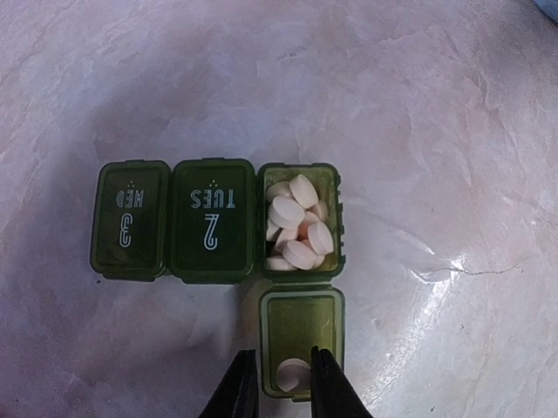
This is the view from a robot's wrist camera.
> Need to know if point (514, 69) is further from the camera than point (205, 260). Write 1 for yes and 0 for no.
1
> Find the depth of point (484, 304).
11.6 centimetres
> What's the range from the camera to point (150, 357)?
10.7 centimetres
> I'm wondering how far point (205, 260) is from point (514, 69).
22.8 centimetres
